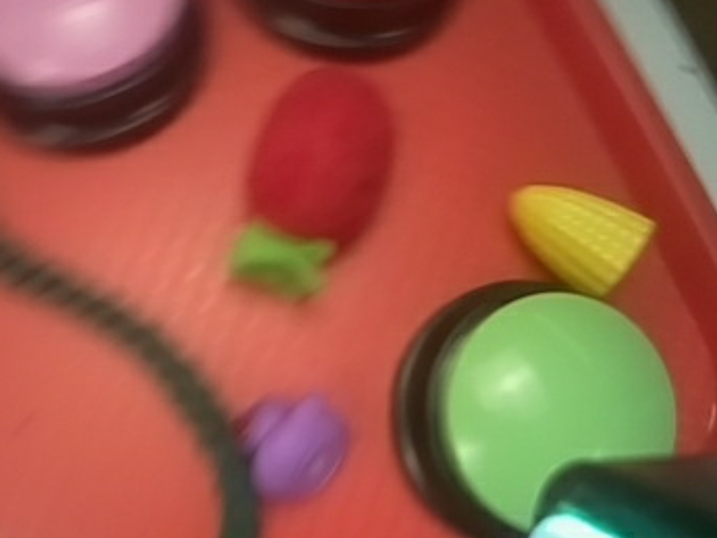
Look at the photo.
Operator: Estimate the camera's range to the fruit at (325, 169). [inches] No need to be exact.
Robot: It's about 8 inches away.
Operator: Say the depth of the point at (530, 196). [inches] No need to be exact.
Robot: Close to 9 inches.
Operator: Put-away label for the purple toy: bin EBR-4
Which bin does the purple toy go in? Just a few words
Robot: bin EBR-4
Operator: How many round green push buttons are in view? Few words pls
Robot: one green button
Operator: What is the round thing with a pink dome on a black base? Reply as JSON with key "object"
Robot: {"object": "button"}
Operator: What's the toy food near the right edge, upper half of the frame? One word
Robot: corn
